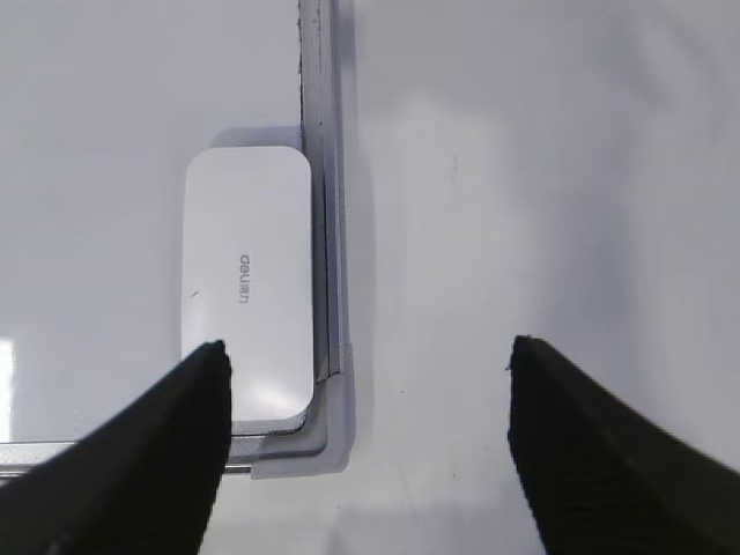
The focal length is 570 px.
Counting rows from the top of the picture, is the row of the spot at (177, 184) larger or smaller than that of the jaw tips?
smaller
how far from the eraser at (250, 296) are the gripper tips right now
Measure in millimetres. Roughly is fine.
155 millimetres
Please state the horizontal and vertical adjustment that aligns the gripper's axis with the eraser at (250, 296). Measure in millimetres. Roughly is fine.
left: 52 millimetres, down: 54 millimetres
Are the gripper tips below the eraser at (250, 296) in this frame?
yes
